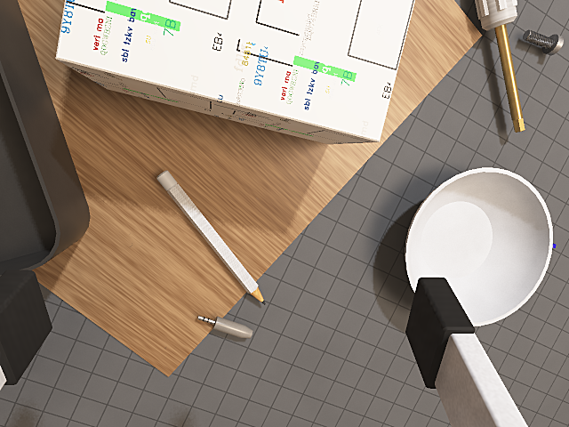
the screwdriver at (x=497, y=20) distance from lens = 30 centimetres
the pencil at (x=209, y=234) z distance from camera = 30 centimetres
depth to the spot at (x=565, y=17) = 34 centimetres
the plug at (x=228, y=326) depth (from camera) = 31 centimetres
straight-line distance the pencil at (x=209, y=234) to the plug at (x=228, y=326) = 7 centimetres
